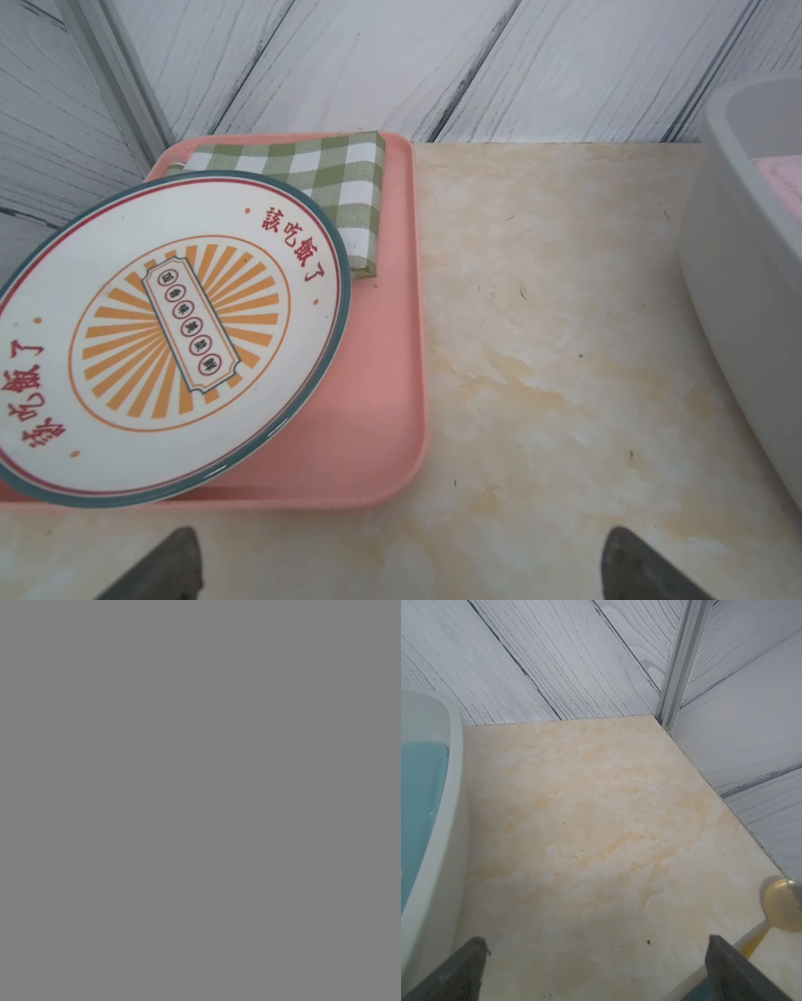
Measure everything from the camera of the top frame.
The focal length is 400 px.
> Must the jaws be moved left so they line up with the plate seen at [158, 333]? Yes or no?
Yes.
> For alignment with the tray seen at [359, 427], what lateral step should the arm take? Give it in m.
Left: 0.013 metres.
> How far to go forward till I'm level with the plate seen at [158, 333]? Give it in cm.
Around 13.7 centimetres.
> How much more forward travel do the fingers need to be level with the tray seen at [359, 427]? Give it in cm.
Around 9.4 centimetres.
